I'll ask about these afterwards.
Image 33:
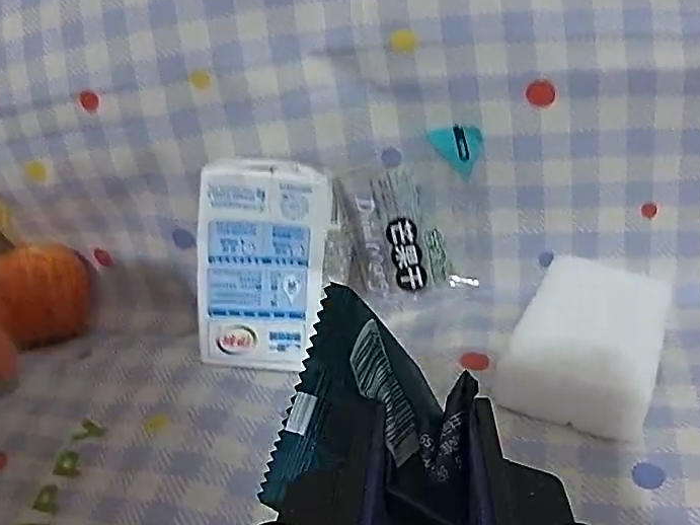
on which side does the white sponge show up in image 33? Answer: Right
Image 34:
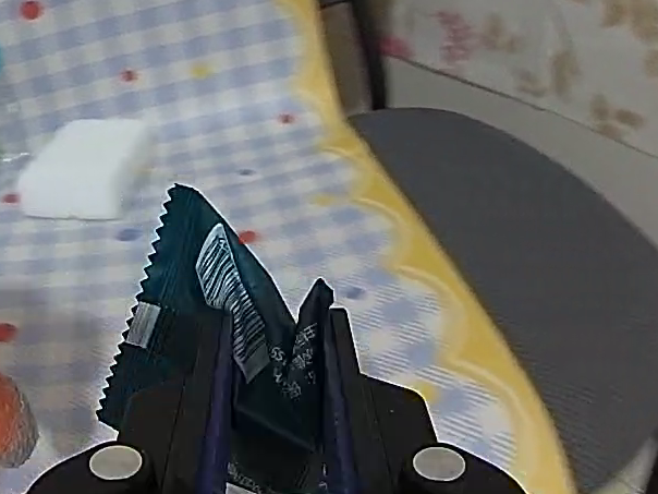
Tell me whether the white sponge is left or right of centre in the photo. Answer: Left
